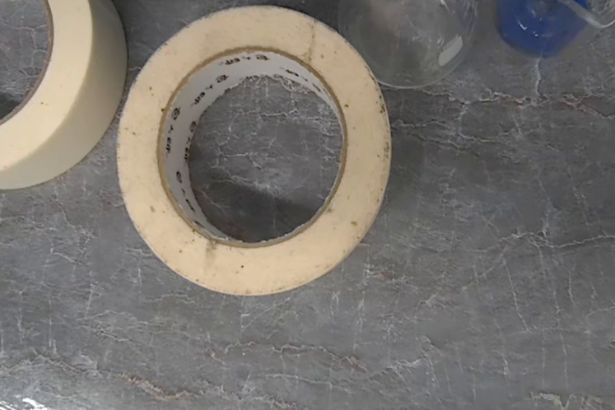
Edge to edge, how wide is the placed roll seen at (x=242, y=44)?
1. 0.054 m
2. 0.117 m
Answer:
2
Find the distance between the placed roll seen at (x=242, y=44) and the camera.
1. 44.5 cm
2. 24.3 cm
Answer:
2
